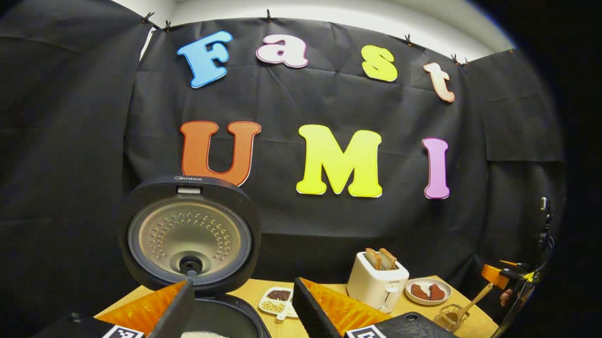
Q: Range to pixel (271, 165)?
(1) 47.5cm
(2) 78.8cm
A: 2
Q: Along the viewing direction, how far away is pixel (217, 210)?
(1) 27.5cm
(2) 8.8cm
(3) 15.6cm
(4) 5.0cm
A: 1
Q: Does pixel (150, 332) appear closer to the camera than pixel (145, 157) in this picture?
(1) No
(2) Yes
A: 2
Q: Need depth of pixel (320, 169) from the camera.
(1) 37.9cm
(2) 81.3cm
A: 2
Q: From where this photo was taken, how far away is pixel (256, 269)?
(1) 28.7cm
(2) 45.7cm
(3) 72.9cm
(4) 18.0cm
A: 3
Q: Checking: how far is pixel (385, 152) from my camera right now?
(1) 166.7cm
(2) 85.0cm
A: 2
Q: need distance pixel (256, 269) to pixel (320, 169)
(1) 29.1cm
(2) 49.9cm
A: 2
